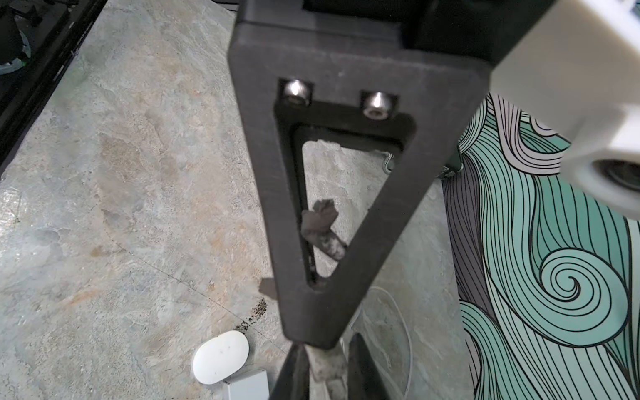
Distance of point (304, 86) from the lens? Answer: 6.9 centimetres.
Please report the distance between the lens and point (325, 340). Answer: 8.1 centimetres.
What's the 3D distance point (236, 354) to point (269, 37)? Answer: 33.7 centimetres.
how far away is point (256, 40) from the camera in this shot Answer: 6.6 centimetres.
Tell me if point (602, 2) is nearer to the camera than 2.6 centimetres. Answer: No.
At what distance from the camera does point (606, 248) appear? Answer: 44.3 centimetres.
